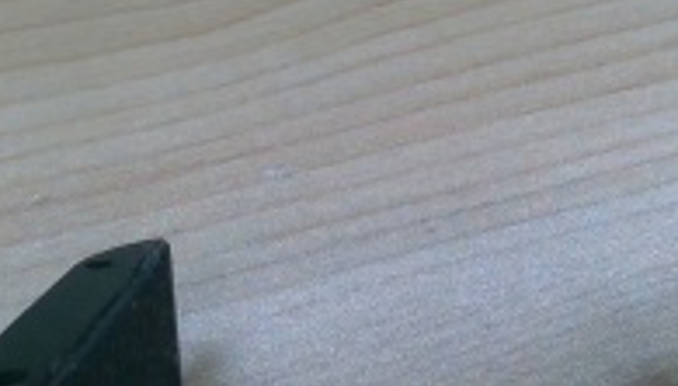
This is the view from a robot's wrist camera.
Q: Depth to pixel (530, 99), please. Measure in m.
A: 0.132 m.
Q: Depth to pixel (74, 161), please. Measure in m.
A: 0.127 m.
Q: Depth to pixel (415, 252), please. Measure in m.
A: 0.115 m.
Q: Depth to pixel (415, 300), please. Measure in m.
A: 0.111 m.
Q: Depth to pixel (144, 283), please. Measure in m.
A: 0.117 m.
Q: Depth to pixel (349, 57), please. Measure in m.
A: 0.139 m.
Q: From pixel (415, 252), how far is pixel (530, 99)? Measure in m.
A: 0.037 m.
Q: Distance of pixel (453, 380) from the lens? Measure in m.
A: 0.104 m.
